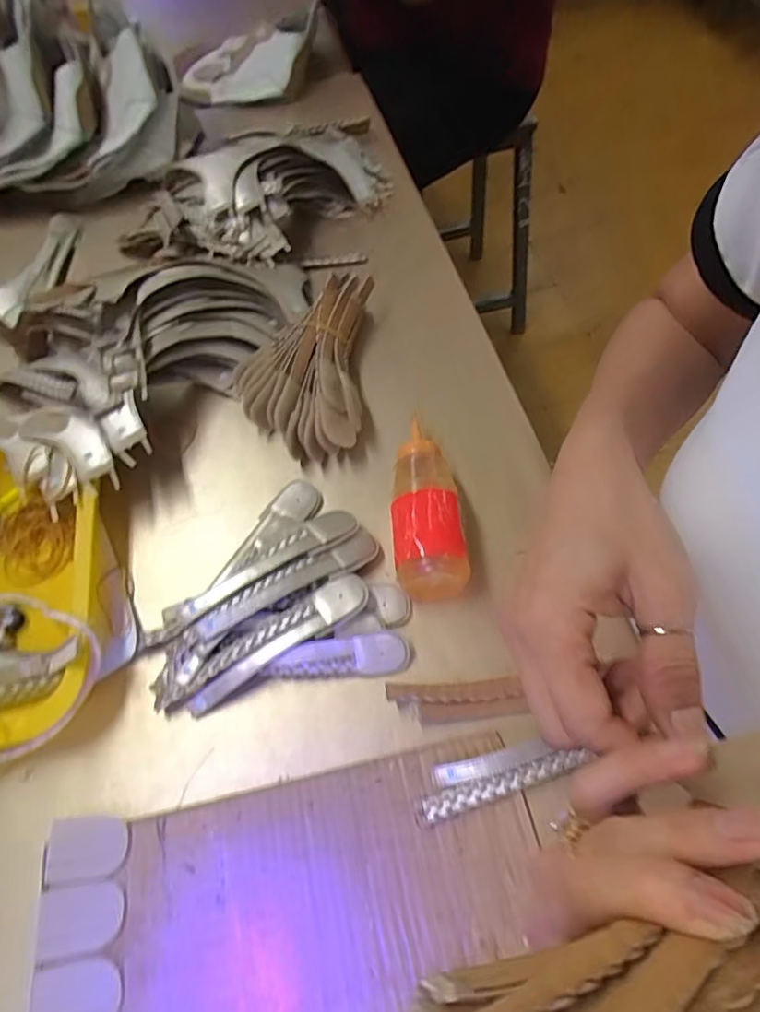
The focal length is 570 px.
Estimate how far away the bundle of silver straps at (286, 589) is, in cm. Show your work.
Edge pixels: (145, 644), (409, 644)
Real size ≈ 18.7 cm
Size in the image = 409 − 145 = 264 px
Depth = focal length × real size ÷ size in the image = 570 × 18.7 ÷ 264 = 40.4 cm
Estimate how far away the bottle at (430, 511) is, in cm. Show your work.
Edge pixels: (414, 422), (443, 601)
Real size ≈ 13.2 cm
Size in the image = √((443 − 414)² + (601 − 422)²) = 181 px
Depth = focal length × real size ÷ size in the image = 570 × 13.2 ÷ 181 = 41.6 cm
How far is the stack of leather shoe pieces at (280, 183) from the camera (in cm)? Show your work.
Edge pixels: (183, 228), (366, 152)
Real size ≈ 20.5 cm
Size in the image = √((366 − 183)² + (228 − 152)²) = 198 px
Depth = focal length × real size ÷ size in the image = 570 × 20.5 ÷ 198 = 59.0 cm
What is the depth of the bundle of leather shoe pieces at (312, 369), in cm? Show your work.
Edge pixels: (327, 280), (326, 462)
Real size ≈ 15.8 cm
Size in the image = √((327 − 326)² + (462 − 280)²) = 182 px
Depth = focal length × real size ÷ size in the image = 570 × 15.8 ÷ 182 = 49.5 cm
